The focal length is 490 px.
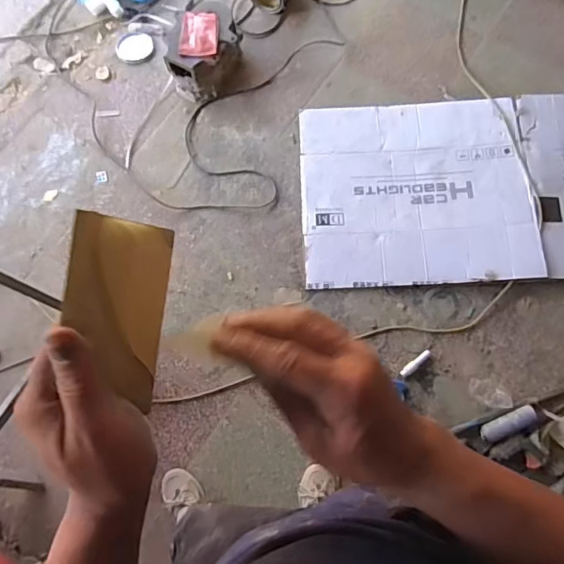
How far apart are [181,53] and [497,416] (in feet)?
4.996

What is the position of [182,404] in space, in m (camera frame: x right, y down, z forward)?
(-0.304, 0.375, 1.503)

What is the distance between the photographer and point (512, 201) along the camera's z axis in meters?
1.603

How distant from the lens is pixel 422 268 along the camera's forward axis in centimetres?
159.3

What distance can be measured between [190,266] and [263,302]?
0.893 feet

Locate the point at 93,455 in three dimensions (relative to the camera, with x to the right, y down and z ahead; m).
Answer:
(-0.111, 0.102, 0.289)

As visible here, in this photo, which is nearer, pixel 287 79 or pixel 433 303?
pixel 433 303

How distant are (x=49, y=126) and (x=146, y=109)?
14.32 inches

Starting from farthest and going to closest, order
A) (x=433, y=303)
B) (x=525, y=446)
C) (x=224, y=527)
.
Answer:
1. (x=433, y=303)
2. (x=525, y=446)
3. (x=224, y=527)

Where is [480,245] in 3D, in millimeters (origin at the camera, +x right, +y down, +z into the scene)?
(638, -119, 1578)

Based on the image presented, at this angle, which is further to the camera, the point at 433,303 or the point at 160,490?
the point at 433,303

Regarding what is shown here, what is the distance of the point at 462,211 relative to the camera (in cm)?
162.3

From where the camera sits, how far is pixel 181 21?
1.686 m

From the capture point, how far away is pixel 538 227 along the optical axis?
5.162 ft

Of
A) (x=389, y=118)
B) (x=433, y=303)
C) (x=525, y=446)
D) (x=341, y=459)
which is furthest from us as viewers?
(x=389, y=118)

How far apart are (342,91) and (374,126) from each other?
6.94 inches

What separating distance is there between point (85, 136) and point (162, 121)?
28.4cm

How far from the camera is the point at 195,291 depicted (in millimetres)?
1605

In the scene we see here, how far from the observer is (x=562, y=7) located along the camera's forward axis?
188.0cm

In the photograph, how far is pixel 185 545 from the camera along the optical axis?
31.64 inches

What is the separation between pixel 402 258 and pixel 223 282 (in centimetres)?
58.9

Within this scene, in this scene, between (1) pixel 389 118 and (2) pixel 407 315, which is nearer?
(2) pixel 407 315

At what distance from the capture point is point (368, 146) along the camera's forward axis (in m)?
1.727
